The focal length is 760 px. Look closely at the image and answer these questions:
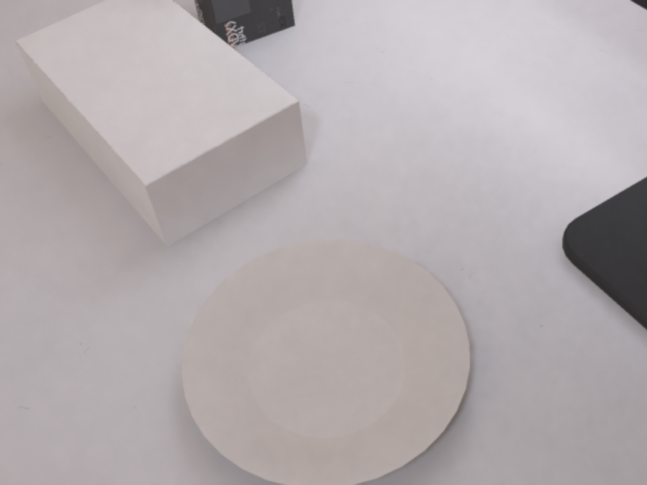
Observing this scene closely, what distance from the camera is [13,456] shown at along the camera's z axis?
455 mm

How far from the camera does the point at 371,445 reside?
0.430 m

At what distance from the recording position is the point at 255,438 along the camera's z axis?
1.432 feet

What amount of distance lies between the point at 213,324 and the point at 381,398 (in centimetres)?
11.6

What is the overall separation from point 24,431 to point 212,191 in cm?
20.1

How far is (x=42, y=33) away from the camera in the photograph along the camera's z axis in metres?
0.631

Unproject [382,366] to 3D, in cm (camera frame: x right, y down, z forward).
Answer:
(3.6, 7.6, 46.9)

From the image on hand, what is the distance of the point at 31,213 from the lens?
0.586 m

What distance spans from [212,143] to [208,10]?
0.216 m

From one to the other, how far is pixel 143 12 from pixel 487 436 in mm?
439

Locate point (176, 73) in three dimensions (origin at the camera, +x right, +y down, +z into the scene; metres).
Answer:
(-0.112, -0.128, 0.580)

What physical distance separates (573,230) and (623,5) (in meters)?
0.293

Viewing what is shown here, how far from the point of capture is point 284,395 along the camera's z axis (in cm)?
46.2

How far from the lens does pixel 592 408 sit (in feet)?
1.458

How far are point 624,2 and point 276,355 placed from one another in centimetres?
47.4

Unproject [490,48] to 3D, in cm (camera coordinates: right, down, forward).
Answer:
(14.7, -17.0, 67.1)

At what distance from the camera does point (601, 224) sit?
520 mm

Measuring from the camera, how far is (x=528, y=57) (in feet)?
2.163
